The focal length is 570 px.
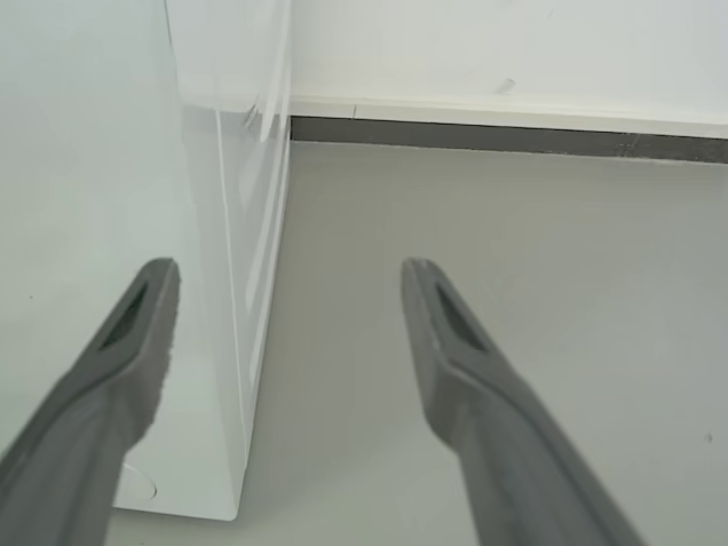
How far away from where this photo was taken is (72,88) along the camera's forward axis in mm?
169

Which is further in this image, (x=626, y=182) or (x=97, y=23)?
(x=626, y=182)

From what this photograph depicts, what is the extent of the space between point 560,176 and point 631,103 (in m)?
0.135

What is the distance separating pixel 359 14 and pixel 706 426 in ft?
2.011

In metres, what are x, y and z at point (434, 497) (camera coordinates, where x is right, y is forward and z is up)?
(0.059, 0.515, -0.196)

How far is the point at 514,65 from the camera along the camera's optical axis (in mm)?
791

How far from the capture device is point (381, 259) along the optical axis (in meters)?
0.714

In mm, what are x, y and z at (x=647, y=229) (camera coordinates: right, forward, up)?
(370, 796, 59)

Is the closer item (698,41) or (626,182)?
(698,41)

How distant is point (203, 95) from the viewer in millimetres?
211

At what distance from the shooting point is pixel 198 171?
21.3cm

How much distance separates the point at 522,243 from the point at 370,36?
0.344 m

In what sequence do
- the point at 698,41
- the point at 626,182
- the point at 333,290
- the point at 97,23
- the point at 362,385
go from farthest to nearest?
1. the point at 626,182
2. the point at 698,41
3. the point at 333,290
4. the point at 362,385
5. the point at 97,23

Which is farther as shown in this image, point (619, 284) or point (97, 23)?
point (619, 284)

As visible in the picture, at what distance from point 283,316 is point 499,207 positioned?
35.2 centimetres

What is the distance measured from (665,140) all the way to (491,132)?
0.821 ft

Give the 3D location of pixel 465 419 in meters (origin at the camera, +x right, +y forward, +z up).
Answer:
(0.014, 0.085, -0.021)

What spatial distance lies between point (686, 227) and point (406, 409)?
1.613ft

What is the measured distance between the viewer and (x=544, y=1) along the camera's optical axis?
72.7cm

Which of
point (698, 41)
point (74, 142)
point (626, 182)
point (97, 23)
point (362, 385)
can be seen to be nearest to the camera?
point (97, 23)

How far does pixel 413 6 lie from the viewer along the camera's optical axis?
0.732 metres

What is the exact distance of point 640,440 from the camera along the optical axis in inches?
22.83

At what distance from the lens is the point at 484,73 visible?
2.619 ft
